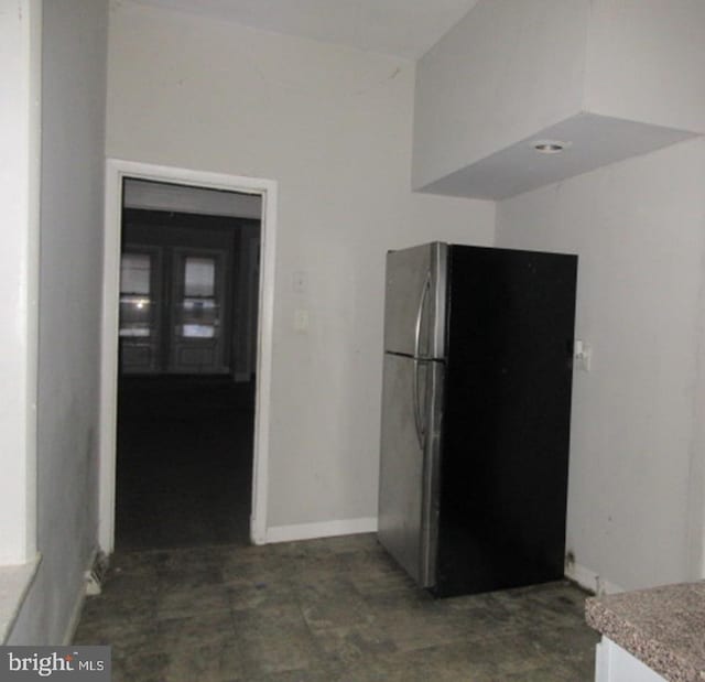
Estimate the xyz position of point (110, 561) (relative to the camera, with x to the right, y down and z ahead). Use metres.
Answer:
(-1.26, 1.15, 2.73)

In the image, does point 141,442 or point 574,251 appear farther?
point 141,442

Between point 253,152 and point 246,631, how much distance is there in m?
2.37

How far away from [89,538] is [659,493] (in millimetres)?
2598

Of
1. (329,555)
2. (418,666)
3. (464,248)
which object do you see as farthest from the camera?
(329,555)

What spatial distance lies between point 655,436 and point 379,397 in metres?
1.48

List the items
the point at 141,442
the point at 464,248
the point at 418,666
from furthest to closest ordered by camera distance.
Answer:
the point at 141,442 → the point at 464,248 → the point at 418,666

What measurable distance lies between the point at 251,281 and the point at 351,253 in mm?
6549

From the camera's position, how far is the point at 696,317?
2.10 m

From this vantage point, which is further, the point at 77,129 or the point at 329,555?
the point at 329,555

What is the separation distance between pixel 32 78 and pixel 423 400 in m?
1.88

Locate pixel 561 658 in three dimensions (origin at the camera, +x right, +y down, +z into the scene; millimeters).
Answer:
(813, 1235, 2035)

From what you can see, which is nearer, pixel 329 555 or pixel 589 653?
pixel 589 653

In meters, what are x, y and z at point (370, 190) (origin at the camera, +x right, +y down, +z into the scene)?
(0.11, -0.90, 3.12)

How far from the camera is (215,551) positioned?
2.89 m

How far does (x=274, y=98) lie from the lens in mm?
2928

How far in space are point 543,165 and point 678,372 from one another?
3.73ft

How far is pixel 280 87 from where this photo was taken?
2934mm

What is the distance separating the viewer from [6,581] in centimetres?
124

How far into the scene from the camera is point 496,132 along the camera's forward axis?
2.37 m

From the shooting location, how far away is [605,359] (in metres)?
2.51

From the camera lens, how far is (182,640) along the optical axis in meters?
2.08

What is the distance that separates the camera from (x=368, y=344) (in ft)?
10.4
